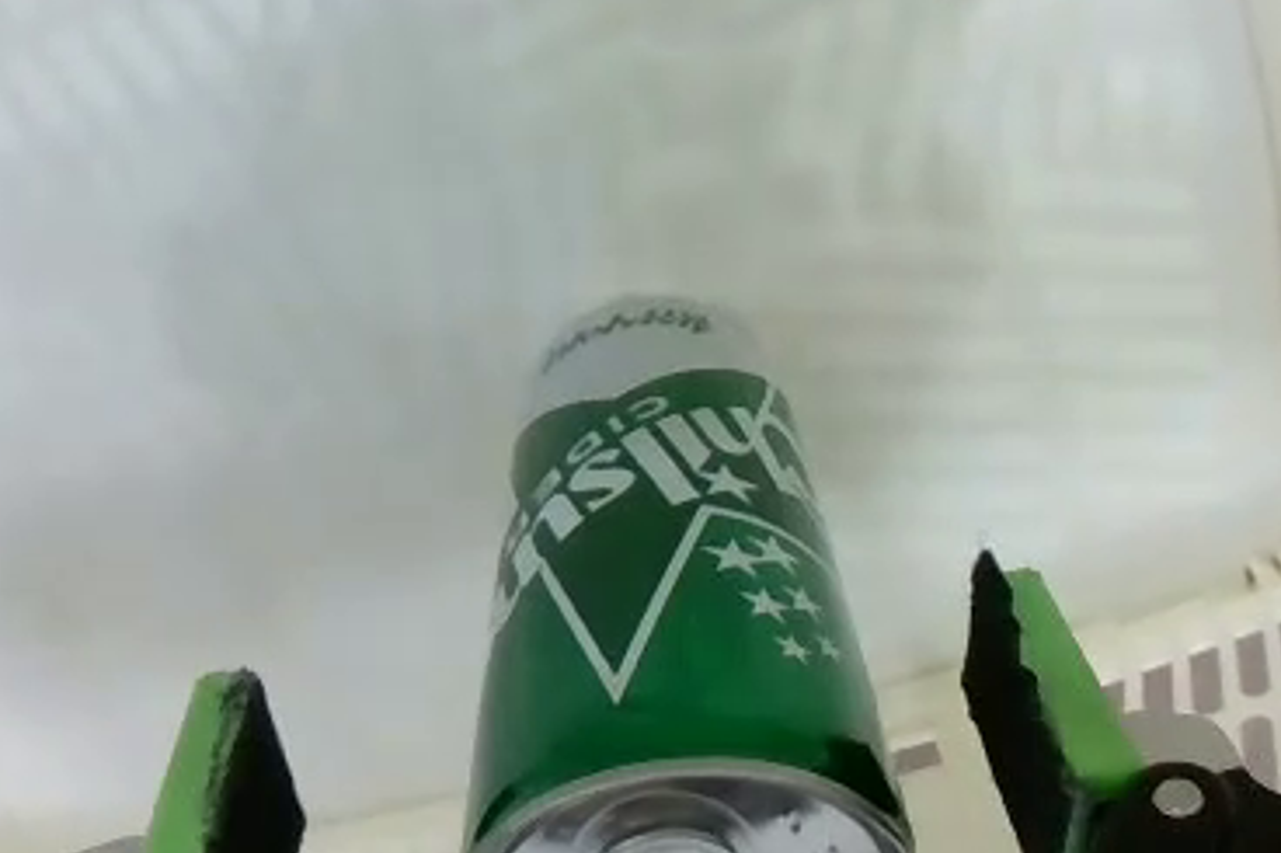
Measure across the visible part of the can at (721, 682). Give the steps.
Real span ≈ 4.6 cm
Edge pixels: (485, 682), (868, 682)
Apparent span = 868 − 485 = 383 px
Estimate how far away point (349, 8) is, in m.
0.22
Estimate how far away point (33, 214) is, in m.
0.24
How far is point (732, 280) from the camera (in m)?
0.24
